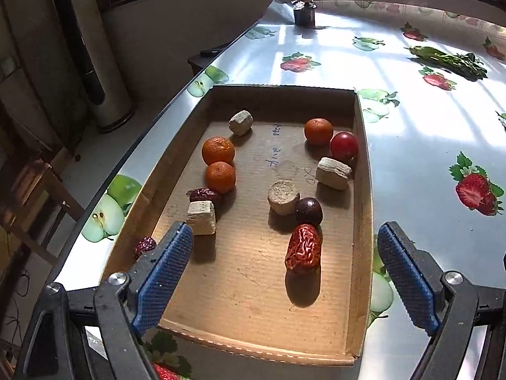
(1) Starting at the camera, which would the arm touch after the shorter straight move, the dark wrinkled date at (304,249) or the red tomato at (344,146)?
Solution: the dark wrinkled date
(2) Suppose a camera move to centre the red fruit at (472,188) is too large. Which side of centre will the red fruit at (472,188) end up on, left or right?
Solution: left
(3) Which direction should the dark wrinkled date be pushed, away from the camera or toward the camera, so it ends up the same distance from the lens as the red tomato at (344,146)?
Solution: away from the camera
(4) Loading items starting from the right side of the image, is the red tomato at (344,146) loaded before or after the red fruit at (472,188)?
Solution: after
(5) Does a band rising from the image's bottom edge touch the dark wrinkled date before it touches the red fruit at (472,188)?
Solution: yes
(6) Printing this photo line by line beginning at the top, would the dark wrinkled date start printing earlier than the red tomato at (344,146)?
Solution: no
